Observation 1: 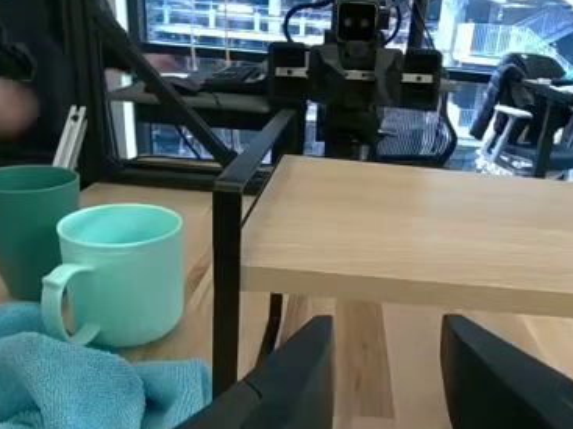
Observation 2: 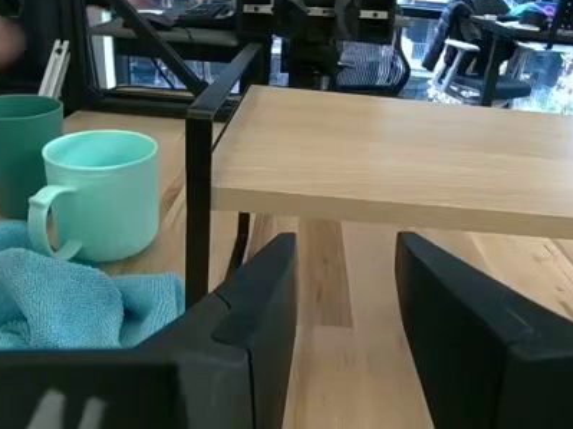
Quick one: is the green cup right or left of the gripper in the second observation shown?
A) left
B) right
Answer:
A)
